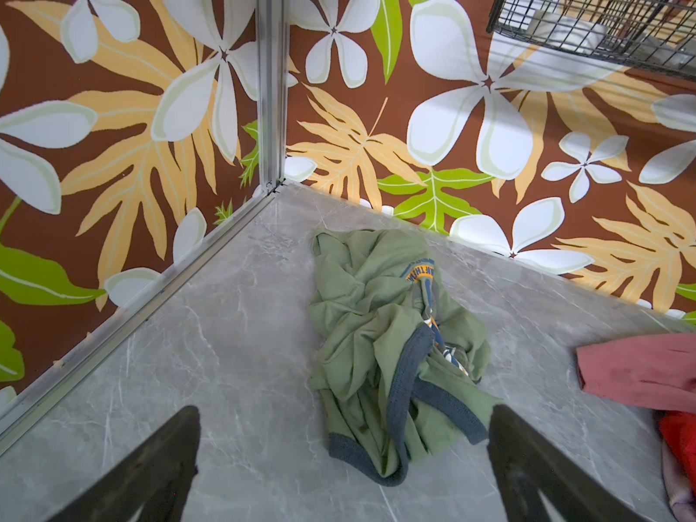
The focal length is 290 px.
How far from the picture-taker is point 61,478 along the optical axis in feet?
0.703

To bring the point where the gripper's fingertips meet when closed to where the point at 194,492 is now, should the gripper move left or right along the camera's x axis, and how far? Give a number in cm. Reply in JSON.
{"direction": "left", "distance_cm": 11.5}

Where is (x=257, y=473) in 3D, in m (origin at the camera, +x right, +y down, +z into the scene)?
(-0.074, 0.162, 0.238)

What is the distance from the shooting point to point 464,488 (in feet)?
0.842

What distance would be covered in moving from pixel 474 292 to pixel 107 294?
0.475 meters

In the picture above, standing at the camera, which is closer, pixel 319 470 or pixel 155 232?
pixel 319 470

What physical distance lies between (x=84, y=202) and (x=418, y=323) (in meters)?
0.336

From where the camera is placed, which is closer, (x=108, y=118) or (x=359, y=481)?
(x=359, y=481)

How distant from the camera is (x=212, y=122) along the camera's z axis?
404mm

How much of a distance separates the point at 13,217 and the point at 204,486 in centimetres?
25.0

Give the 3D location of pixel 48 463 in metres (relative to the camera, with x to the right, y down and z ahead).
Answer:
(-0.228, 0.144, 0.219)

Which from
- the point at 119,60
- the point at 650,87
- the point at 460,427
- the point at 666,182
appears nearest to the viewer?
the point at 460,427

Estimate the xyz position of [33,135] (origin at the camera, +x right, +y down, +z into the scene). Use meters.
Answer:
(-0.245, -0.092, 0.223)

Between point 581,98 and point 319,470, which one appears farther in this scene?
point 581,98

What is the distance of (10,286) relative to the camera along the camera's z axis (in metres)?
0.242

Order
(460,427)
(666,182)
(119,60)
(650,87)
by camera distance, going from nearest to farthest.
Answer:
(460,427), (119,60), (650,87), (666,182)

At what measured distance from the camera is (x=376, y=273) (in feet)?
1.101

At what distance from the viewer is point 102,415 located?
246 mm

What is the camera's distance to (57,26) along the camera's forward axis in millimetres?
214

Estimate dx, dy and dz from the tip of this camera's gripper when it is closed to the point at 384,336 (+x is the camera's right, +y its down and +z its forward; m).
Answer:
(0.032, 0.008, 0.150)

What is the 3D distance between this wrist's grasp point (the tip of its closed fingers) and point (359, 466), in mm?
176

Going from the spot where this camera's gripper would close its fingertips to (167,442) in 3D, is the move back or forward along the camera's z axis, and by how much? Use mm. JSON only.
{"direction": "back", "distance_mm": 18}

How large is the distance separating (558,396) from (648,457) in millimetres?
88

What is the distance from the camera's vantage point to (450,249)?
491 mm

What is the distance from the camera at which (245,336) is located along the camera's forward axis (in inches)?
12.59

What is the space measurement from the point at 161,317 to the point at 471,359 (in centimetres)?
33.2

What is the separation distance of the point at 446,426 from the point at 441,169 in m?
0.377
